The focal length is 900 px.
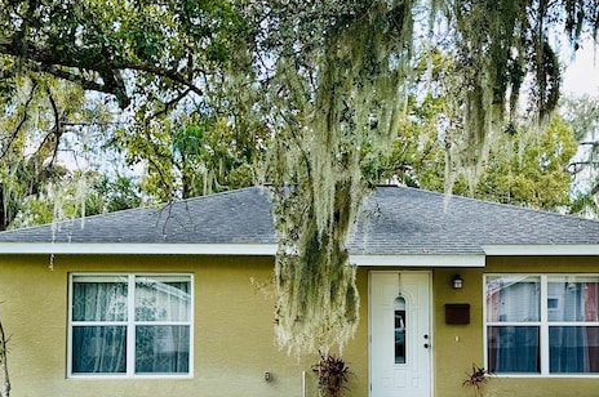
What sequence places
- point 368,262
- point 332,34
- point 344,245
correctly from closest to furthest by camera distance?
point 332,34 < point 344,245 < point 368,262

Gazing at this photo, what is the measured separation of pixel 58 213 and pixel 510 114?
6.70 metres

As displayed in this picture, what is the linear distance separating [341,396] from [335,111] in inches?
210

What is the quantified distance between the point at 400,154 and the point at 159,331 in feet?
33.2

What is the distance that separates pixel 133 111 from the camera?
342 inches

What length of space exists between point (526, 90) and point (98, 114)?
15.9 ft

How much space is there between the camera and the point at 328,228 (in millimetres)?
7957

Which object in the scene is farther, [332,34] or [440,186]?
[440,186]

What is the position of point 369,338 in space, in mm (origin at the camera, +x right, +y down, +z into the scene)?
(889, 1769, 11336)

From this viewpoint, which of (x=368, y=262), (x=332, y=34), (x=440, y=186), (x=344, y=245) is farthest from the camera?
(x=440, y=186)

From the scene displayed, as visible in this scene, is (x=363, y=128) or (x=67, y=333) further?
(x=67, y=333)

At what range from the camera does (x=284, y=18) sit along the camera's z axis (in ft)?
21.4

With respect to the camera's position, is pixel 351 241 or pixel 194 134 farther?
pixel 351 241

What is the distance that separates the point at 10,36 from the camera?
6.74 metres

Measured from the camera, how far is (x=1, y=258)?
11305 mm

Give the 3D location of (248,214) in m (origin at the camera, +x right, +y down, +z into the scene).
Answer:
(-0.69, 0.22, 12.31)

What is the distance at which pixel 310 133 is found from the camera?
7052 mm

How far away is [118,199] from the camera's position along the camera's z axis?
19.9 metres

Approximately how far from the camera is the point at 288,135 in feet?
23.6

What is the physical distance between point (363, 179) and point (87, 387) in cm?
494

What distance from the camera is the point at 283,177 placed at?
299 inches

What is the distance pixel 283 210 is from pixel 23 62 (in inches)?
96.7

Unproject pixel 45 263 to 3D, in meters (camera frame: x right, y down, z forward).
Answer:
(-3.16, 0.81, 11.32)
